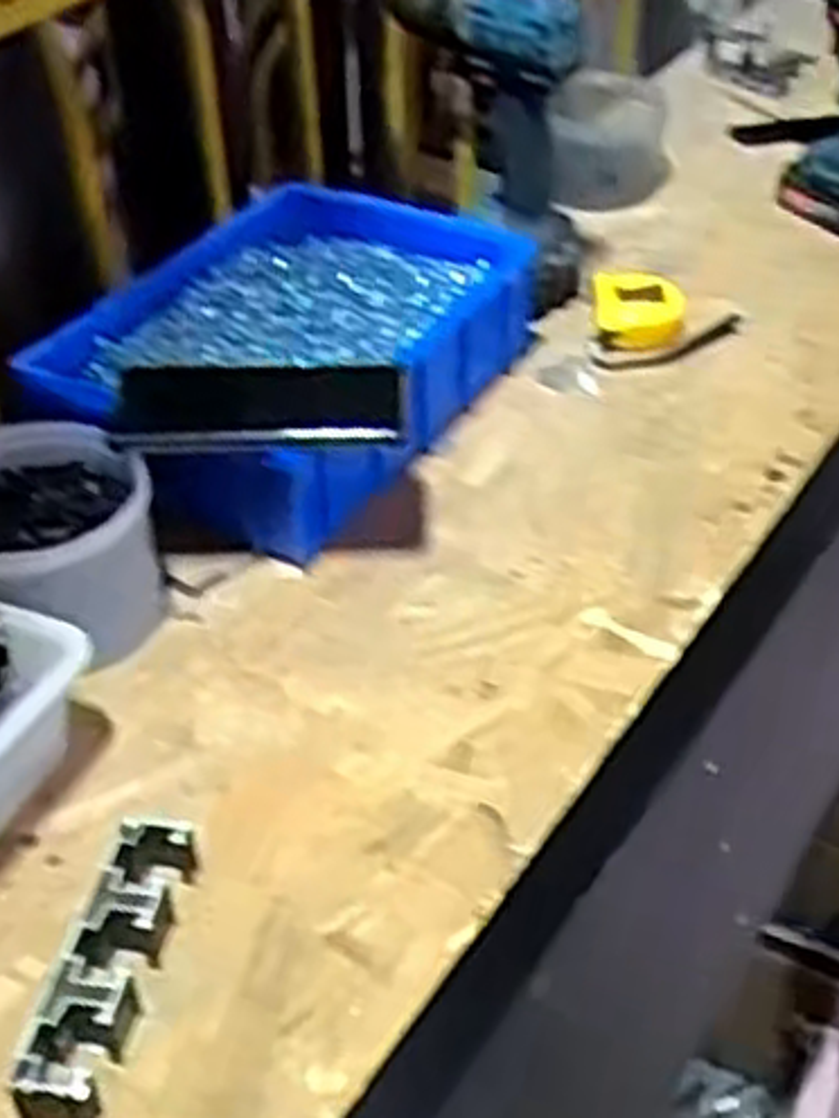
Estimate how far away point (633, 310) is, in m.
1.02
